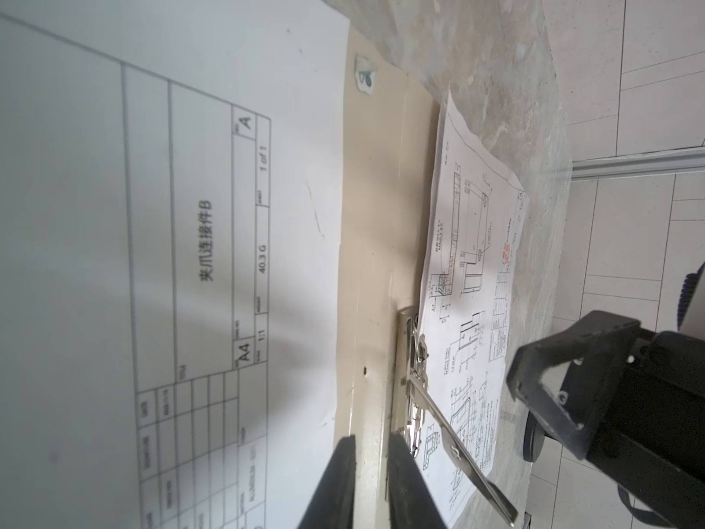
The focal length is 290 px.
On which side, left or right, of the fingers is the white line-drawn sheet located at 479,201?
Right.
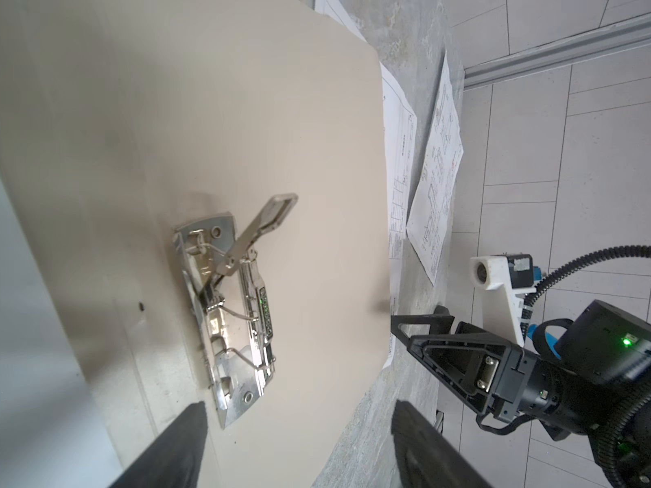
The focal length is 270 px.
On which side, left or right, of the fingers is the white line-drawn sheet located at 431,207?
Right.
